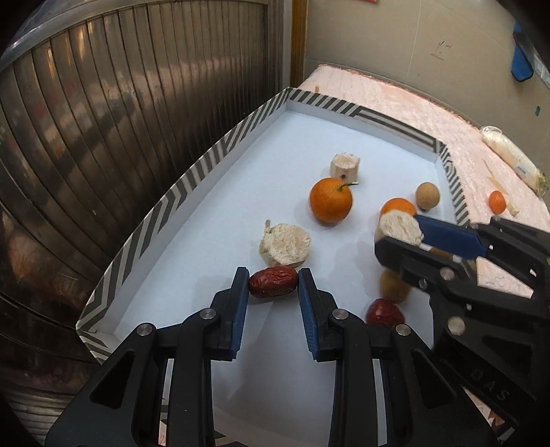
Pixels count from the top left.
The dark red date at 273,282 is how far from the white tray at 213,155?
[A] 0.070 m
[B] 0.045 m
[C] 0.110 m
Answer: [C]
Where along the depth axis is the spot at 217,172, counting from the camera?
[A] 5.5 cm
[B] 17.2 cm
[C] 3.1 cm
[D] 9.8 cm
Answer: [B]
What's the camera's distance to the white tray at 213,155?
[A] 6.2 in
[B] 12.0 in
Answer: [A]
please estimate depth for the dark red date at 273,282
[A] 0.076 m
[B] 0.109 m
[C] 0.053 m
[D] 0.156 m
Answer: [B]
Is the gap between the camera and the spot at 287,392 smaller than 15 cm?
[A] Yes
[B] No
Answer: [A]
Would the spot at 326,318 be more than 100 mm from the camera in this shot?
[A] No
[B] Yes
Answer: [A]
